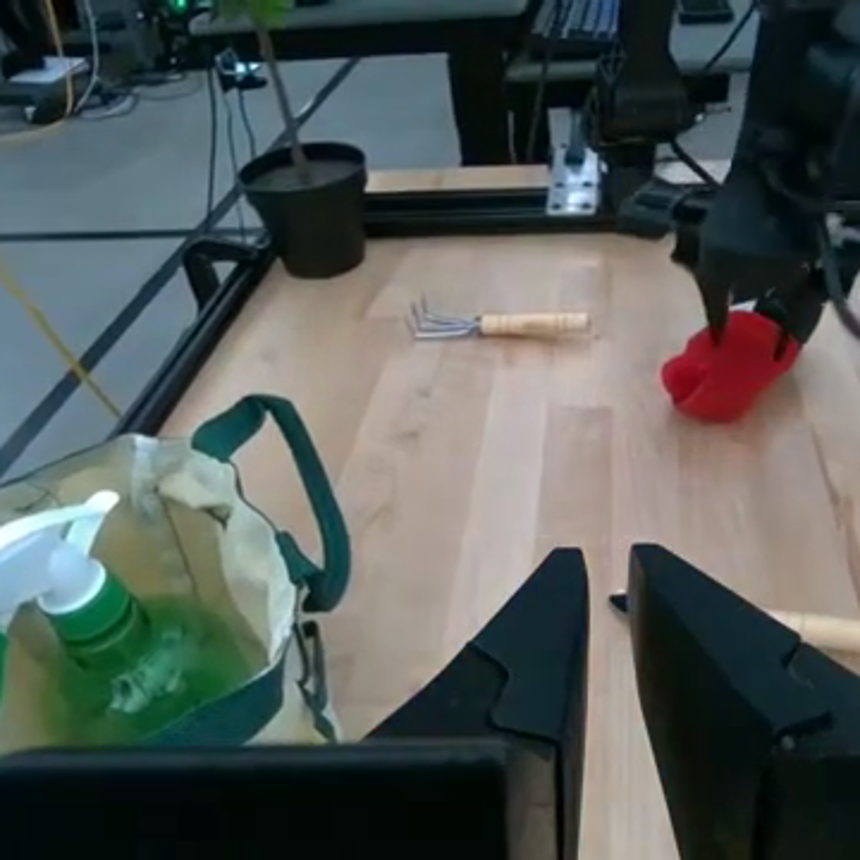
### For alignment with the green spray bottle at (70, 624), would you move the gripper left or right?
left

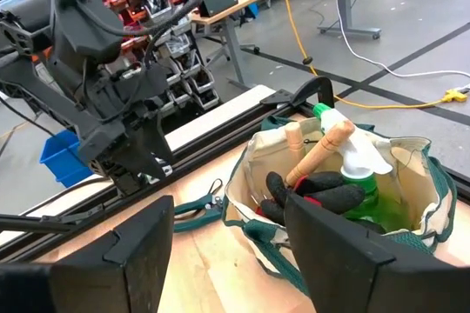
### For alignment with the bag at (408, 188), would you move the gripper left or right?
right

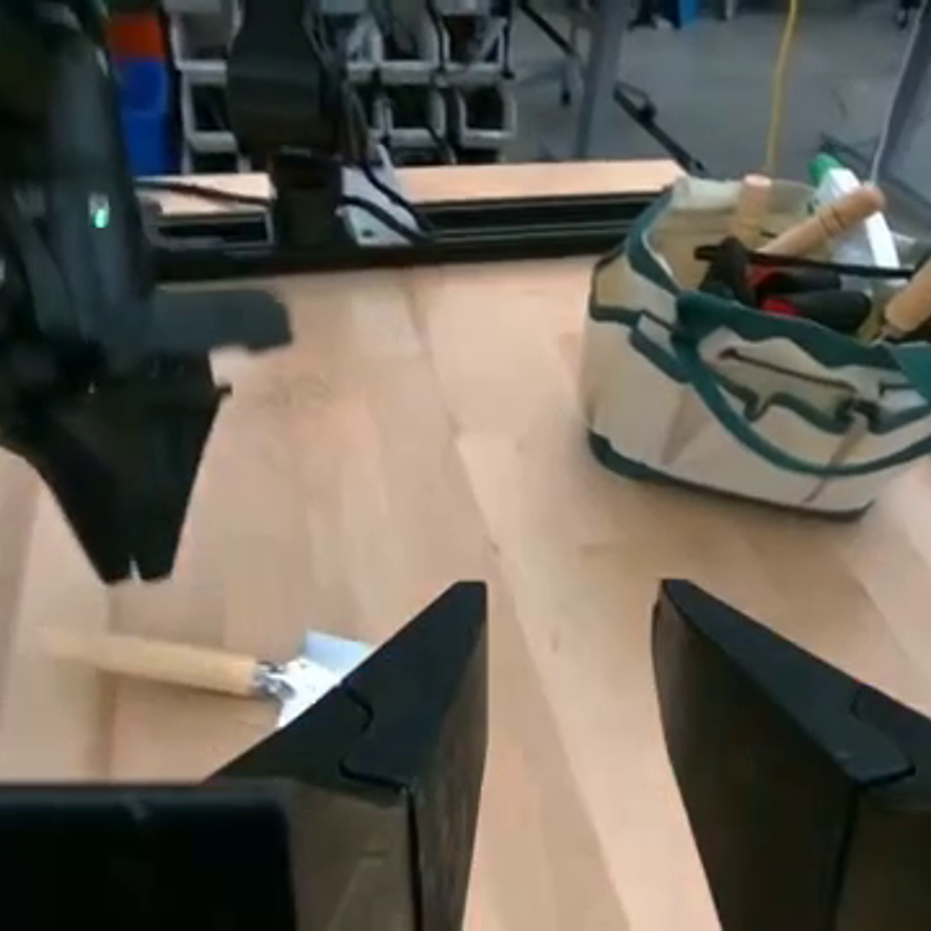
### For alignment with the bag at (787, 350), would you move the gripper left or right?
right

